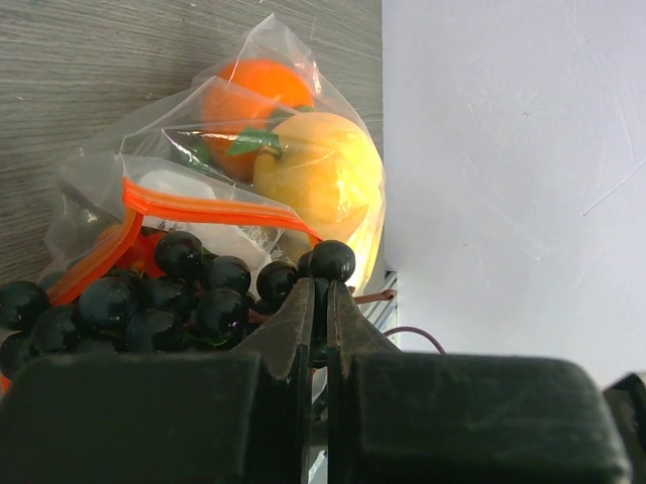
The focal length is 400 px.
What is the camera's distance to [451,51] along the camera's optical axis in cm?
62.2

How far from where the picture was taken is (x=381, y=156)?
2.140ft

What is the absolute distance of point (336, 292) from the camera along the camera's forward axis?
0.127m

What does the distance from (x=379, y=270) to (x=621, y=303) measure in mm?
395

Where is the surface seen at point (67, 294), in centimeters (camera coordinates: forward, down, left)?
(15.3, 2.0, 10.0)

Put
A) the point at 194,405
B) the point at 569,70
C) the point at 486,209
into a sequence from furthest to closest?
the point at 486,209 → the point at 569,70 → the point at 194,405

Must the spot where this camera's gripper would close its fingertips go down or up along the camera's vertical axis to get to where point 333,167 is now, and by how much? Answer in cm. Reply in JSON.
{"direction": "up", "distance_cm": 6.0}

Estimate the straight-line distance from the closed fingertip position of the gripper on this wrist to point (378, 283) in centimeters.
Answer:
54.8

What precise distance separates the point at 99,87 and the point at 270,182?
102 mm

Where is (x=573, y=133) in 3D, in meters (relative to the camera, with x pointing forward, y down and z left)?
(0.589, -0.165, -0.377)

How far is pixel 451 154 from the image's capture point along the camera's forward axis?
0.672 meters

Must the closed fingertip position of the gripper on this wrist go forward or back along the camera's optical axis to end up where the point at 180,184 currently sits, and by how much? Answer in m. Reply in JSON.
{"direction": "forward", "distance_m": 0.032}

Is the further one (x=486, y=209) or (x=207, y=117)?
(x=486, y=209)

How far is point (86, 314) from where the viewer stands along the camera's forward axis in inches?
5.55

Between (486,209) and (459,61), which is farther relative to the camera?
(486,209)

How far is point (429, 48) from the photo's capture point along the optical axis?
0.633 metres

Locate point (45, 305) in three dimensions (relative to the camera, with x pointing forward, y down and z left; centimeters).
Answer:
(14.7, 2.3, 10.4)

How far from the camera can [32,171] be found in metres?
0.182

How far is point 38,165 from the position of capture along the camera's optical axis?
0.604 feet

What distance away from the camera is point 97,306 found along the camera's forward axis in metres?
0.141

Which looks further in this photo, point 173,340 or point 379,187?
point 379,187

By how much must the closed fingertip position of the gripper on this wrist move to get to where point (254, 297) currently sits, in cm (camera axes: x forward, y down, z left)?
(1.6, 0.6, 2.6)

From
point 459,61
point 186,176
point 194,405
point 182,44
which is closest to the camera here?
point 194,405

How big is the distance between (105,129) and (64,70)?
0.107 ft

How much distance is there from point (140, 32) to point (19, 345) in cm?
18.3

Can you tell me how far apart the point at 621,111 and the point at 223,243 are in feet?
2.072

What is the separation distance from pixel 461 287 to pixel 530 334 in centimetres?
14.5
